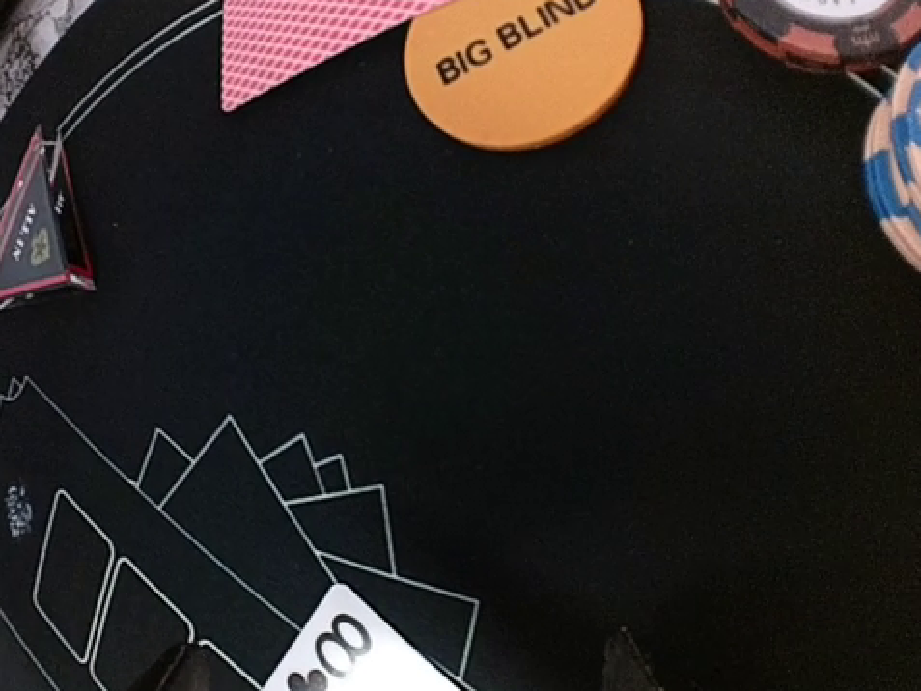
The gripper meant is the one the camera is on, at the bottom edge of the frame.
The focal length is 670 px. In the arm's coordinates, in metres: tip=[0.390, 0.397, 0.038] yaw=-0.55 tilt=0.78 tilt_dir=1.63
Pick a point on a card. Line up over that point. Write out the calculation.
Card: pixel (350, 668)
Spot straight below the gripper: (468, 641)
Offset right in the picture ≈ -0.026 m
Offset up in the picture ≈ -0.009 m
Picture right, in the arm's axes = (cos(yaw), sin(yaw)) = (cos(-0.55), sin(-0.55)) = (0.853, -0.523)
Picture up, in the arm's axes = (-sin(yaw), cos(yaw)) = (0.523, 0.853)
Move = offset right · picture right + offset up · picture up = -0.026 · (0.853, -0.523) + (-0.009) · (0.523, 0.853) = (-0.027, 0.006) m
Target = tip + move = (0.390, 0.397) + (-0.027, 0.006) = (0.363, 0.403) m
Length of the move = √((-0.027)² + 0.006²) = 0.028 m
Lined up before moving (within 0.02 m)? 0.028 ≥ 0.02, so no
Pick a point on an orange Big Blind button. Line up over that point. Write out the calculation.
Orange Big Blind button: pixel (518, 64)
Spot straight below the gripper: (468, 641)
Offset right in the picture ≈ 0.016 m
Offset up in the picture ≈ 0.106 m
Picture right, in the arm's axes = (cos(yaw), sin(yaw)) = (cos(-0.55), sin(-0.55)) = (0.853, -0.523)
Picture up, in the arm's axes = (-sin(yaw), cos(yaw)) = (0.523, 0.853)
Move = offset right · picture right + offset up · picture up = 0.016 · (0.853, -0.523) + 0.106 · (0.523, 0.853) = (0.069, 0.082) m
Target = tip + move = (0.390, 0.397) + (0.069, 0.082) = (0.459, 0.479) m
Length of the move = √(0.069² + 0.082²) = 0.107 m
Lined up before moving (within 0.02 m)? 0.107 ≥ 0.02, so no
